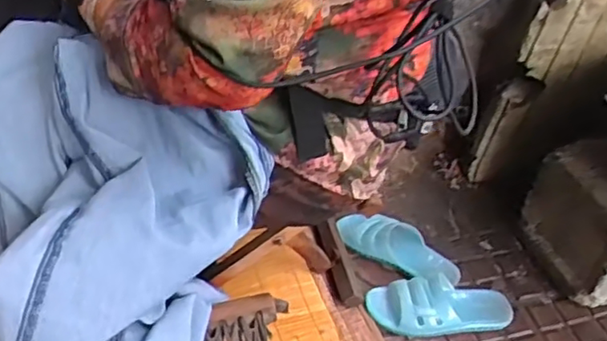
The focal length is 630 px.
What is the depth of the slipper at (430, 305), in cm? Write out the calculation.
Edge pixels: (368, 312), (507, 298)
True span across the view ≈ 22.1 cm
Span in the image = √((507 − 368)² + (312 − 298)²) = 140 px
Depth = focal length × true span / span in the image = 630 × 22.1 / 140 = 99.5 cm
